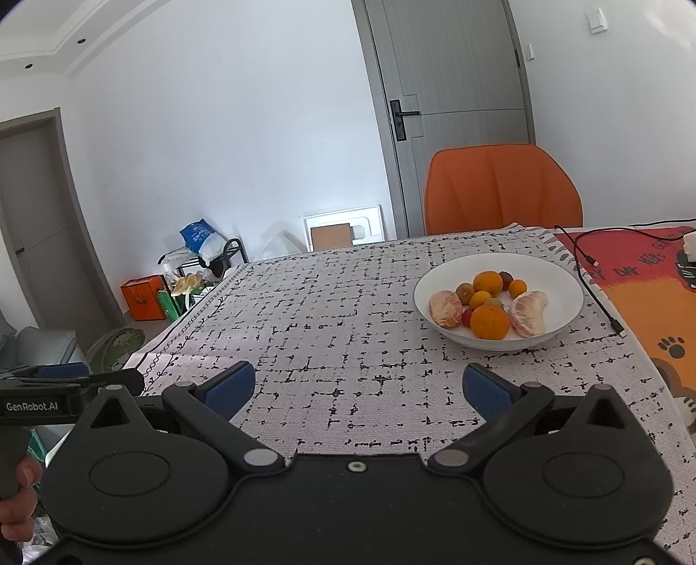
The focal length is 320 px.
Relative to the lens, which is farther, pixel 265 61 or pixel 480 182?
pixel 265 61

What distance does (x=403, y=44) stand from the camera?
4.608 feet

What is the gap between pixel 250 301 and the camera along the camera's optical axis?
0.544m

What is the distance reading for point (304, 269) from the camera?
62.6 cm

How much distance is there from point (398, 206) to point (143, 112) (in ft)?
6.373

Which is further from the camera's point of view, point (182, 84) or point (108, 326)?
point (108, 326)

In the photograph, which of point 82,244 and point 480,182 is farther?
point 82,244

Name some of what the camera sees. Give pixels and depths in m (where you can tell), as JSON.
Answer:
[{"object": "orange chair", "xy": [503, 189], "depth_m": 0.851}, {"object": "black cable", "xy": [585, 257]}, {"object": "white bowl", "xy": [561, 278], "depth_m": 0.358}]

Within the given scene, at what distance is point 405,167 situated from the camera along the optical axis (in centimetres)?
173.7

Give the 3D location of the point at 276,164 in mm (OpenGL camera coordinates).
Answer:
(-491, 736, -1826)

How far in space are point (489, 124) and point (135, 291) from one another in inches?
110.87

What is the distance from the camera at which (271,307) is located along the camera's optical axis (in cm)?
50.4

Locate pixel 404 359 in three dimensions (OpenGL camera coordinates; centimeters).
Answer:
(5.0, -7.8, -34.1)

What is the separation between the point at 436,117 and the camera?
1582 millimetres

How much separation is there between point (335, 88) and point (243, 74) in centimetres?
58.6

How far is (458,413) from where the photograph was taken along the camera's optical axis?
26.0 cm

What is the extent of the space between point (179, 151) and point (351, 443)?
2.251m

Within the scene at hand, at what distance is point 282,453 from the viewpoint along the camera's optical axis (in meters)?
0.254
